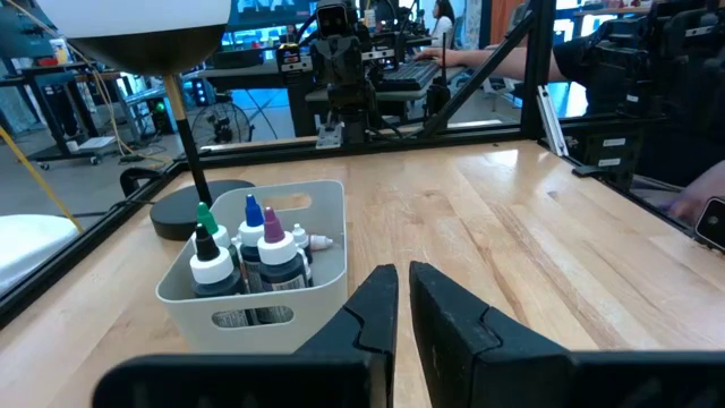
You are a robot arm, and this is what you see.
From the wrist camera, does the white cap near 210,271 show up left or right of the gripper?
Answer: left
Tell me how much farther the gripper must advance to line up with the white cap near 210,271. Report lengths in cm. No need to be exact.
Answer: 13 centimetres
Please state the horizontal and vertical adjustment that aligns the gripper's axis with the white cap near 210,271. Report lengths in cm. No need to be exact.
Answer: left: 12 centimetres, then down: 7 centimetres
